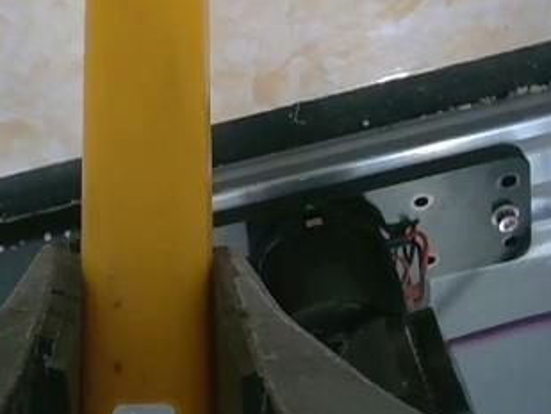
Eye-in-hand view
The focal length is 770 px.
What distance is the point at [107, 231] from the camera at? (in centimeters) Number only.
12.4
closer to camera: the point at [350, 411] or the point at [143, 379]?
point at [350, 411]
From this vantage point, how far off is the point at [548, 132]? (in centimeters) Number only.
36.8
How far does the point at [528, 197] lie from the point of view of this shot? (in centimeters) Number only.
38.7
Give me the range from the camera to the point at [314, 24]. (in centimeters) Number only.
31.1
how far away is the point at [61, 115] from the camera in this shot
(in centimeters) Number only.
32.3
